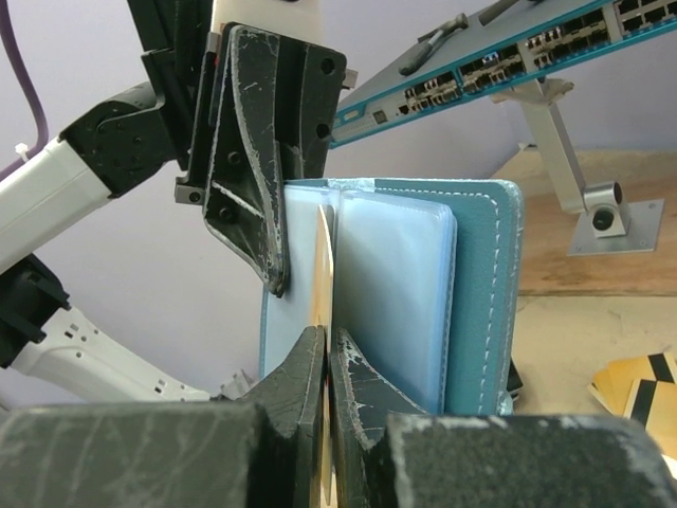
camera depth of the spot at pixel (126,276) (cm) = 72.0
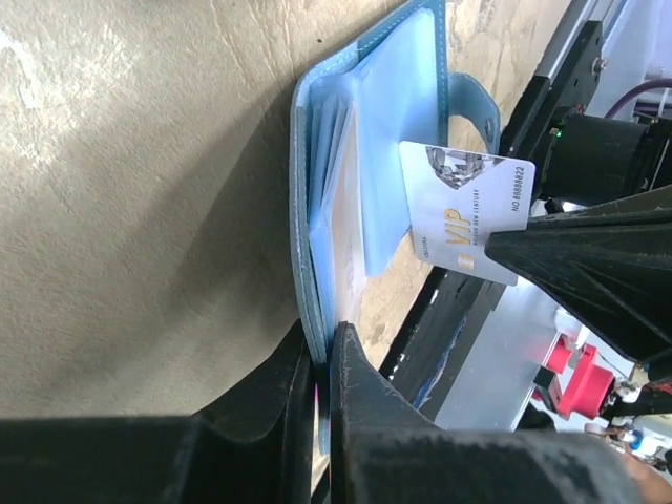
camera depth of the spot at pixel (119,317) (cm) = 12.5
